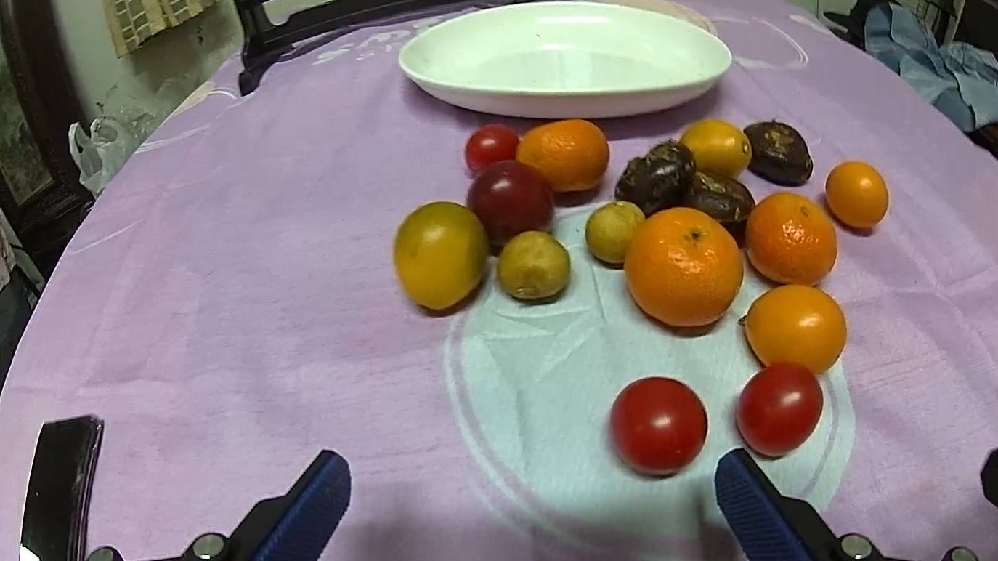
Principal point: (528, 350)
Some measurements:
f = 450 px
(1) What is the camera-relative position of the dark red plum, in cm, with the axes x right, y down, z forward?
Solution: (-0.8, -5.0, 17.7)
